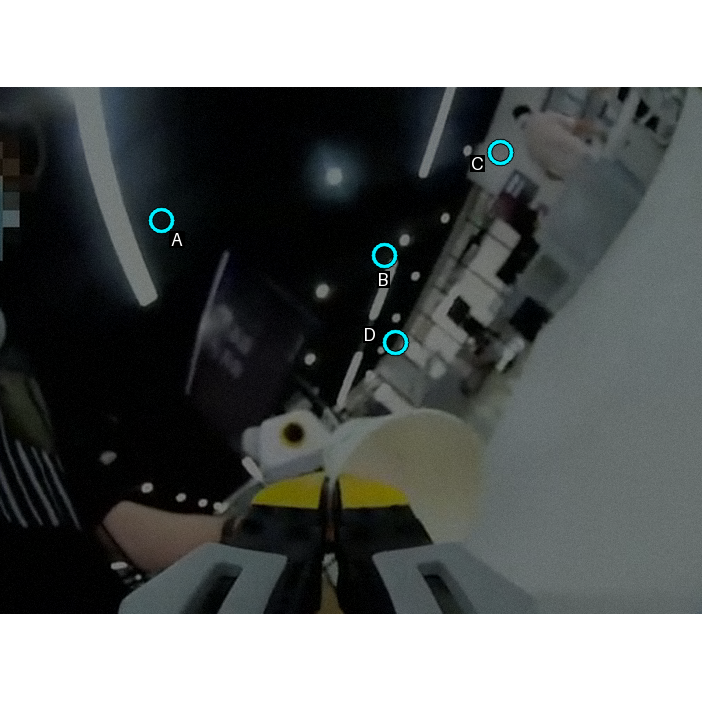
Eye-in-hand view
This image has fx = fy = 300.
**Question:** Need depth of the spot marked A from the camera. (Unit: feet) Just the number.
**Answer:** 5.7

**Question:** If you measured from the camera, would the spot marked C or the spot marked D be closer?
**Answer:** spot marked C

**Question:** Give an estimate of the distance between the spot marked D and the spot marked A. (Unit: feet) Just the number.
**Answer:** 17.2

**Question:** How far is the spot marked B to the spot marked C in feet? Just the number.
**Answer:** 9.0

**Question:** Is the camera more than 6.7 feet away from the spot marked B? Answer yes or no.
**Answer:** Yes.

